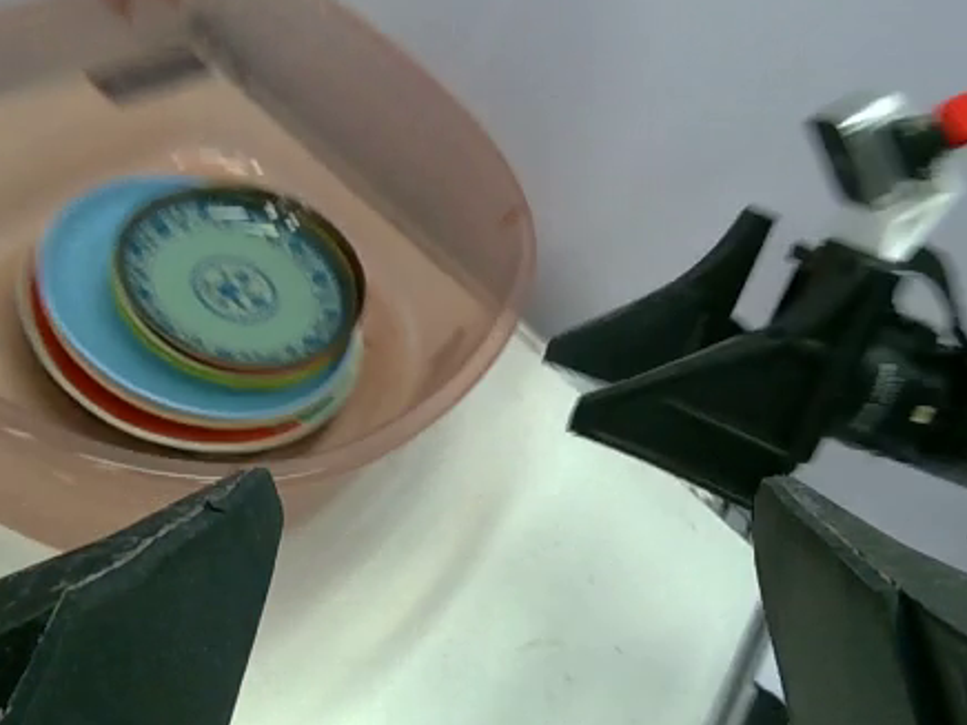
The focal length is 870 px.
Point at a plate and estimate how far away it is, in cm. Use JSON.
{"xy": [227, 271], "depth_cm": 56.2}
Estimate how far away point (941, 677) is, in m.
0.078
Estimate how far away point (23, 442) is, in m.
0.355
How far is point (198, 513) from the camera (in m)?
0.122
